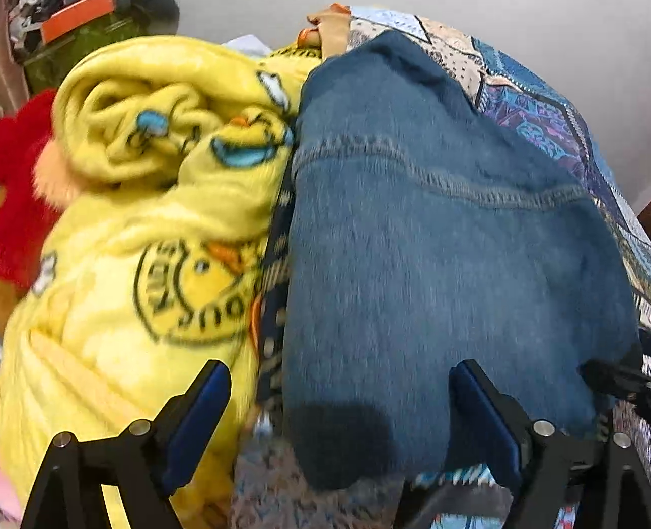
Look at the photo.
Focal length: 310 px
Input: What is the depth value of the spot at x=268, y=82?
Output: About 229 mm.
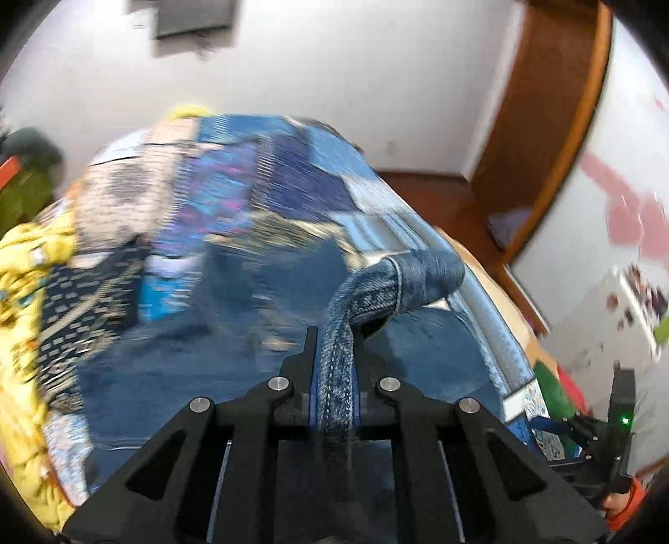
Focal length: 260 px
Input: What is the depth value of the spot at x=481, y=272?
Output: About 390 mm.
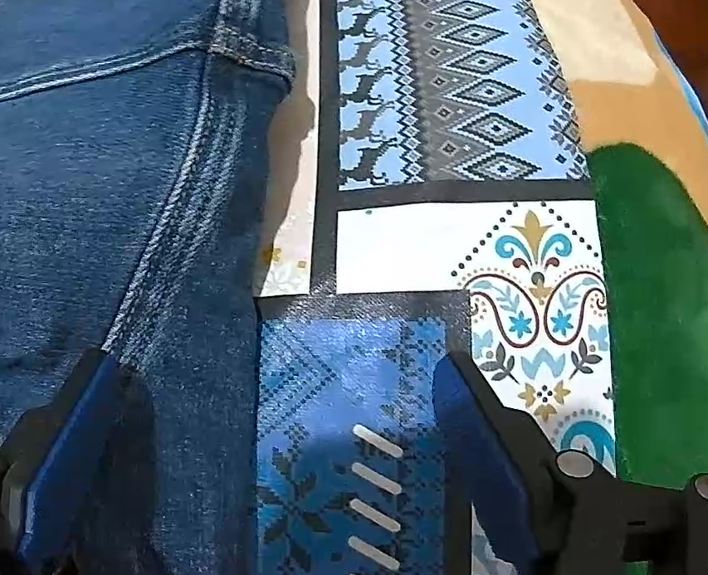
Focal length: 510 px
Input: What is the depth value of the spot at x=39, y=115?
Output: About 126 mm.
